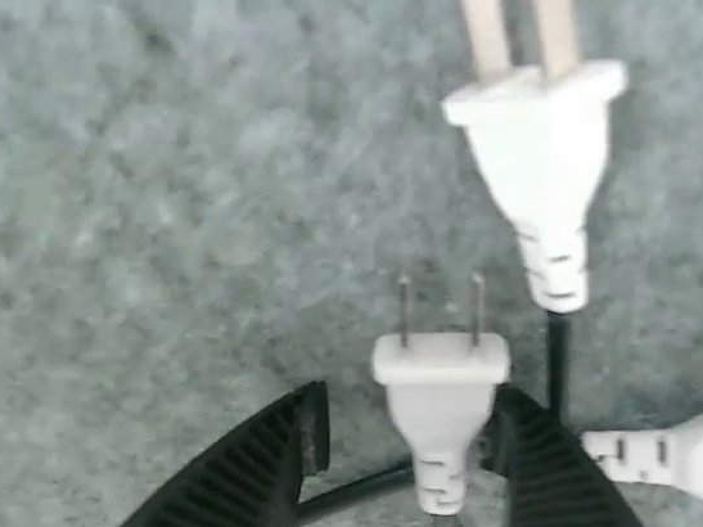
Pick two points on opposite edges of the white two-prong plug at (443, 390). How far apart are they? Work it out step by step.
True size ≈ 2.3 cm
Edge pixels: (390, 410), (510, 367)
Size in pixels = sqrt((510 - 390)^2 + (410 - 367)^2) = 127 px
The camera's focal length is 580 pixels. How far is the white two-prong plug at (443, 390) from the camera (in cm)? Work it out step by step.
Depth = focal length * true size / size in pixels = 580 * 2.3 / 127 = 10.5 cm
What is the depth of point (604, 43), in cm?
8.7
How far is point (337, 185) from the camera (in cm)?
10.0
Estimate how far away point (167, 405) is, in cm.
12.3
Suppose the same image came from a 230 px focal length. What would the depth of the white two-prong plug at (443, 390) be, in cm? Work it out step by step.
Depth = focal length * true size / size in pixels = 230 * 2.3 / 127 = 4.2 cm
